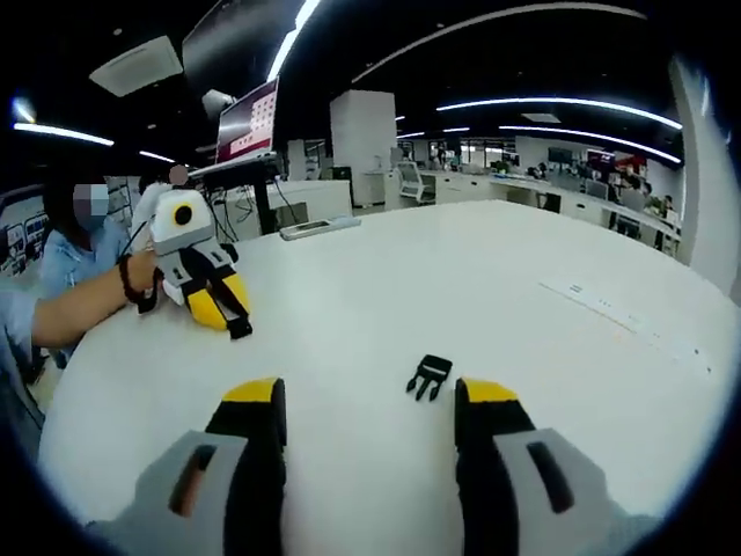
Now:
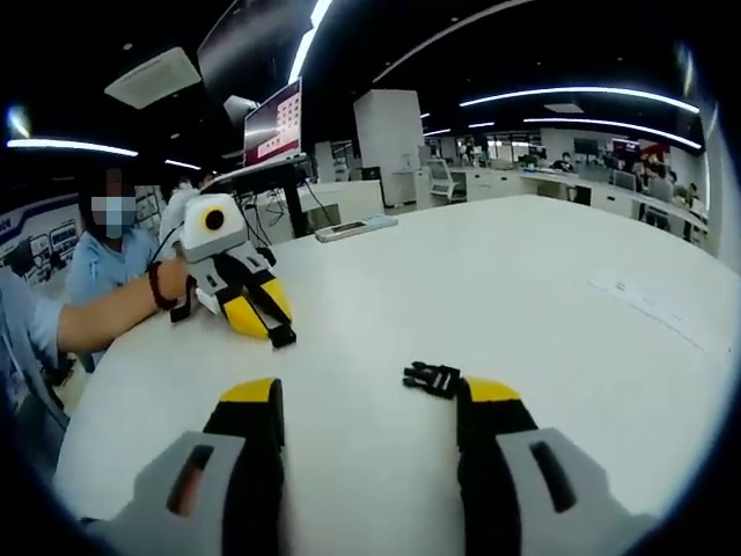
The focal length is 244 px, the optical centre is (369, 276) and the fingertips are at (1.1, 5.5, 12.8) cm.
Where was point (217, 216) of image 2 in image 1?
[185, 211]
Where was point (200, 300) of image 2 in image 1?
[166, 292]
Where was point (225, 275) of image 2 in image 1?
[190, 268]
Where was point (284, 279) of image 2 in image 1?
[245, 274]
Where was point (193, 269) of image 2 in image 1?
[161, 262]
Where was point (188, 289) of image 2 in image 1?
[155, 281]
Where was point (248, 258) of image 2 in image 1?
[212, 253]
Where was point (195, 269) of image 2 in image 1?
[162, 262]
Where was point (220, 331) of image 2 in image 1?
[184, 323]
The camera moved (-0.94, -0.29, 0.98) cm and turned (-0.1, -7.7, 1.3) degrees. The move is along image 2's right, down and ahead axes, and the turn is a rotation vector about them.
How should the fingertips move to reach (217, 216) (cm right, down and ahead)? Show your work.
Same point in image 1: (185, 211)
Lens distortion: too large to triangulate
Depth ~ 21.8 cm
Right of the camera ~ -16.2 cm
Down from the camera ~ -6.4 cm
From the fingertips = (right, down, depth) - fingertips = (-16.2, -6.4, 21.8) - (1.1, 5.5, 12.8) = (-17.3, -11.9, 9.0) cm
If I closed now, would that point be between the fingertips? no
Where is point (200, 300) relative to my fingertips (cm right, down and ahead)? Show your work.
Same point in image 1: (166, 292)
Lens distortion: too large to triangulate
Depth ~ 21.0 cm
Right of the camera ~ -17.6 cm
Down from the camera ~ 2.5 cm
From the fingertips = (right, down, depth) - fingertips = (-17.6, 2.5, 21.0) - (1.1, 5.5, 12.8) = (-18.7, -3.0, 8.2) cm
If I closed now, would that point be between the fingertips? no
